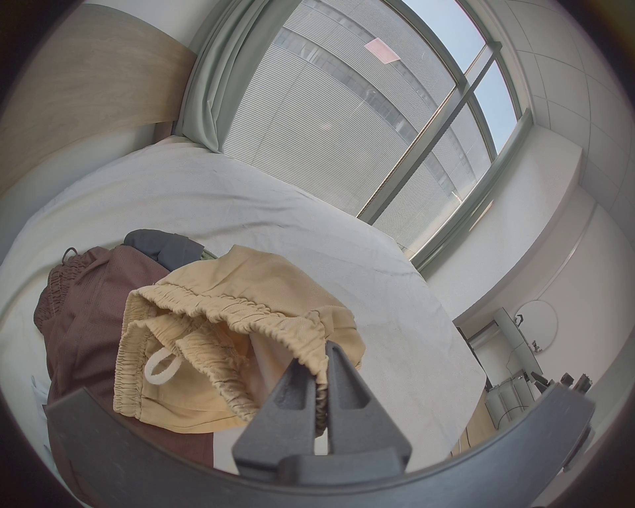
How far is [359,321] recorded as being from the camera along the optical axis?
1.507 ft

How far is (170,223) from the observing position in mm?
321

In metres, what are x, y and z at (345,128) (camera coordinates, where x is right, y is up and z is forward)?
(0.204, 0.905, 1.055)

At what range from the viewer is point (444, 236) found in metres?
1.716

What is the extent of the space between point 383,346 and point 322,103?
1.360 m

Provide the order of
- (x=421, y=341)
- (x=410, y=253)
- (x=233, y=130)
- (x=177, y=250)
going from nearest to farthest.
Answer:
(x=177, y=250), (x=421, y=341), (x=233, y=130), (x=410, y=253)

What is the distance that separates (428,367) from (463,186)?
1987 millimetres

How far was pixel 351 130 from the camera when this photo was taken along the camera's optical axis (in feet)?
3.514

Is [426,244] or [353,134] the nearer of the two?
[353,134]

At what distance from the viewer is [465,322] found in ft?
5.978

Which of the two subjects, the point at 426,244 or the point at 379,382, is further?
the point at 426,244

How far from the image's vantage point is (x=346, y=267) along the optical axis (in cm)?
65.7

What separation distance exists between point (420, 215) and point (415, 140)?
75.9 cm

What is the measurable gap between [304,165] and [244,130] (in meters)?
0.483

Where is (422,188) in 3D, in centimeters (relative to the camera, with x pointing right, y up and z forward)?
(100.0, 62.5, 140.7)

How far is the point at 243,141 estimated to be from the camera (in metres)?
0.950

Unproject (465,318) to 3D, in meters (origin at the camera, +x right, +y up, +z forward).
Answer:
(1.943, -0.840, 1.716)

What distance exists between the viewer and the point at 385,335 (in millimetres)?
474

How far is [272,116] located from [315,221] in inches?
30.80

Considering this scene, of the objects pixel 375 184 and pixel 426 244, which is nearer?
pixel 375 184

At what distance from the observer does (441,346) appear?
602mm

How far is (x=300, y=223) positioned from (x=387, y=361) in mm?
594

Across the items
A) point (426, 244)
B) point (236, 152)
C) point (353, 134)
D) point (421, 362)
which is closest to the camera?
point (421, 362)
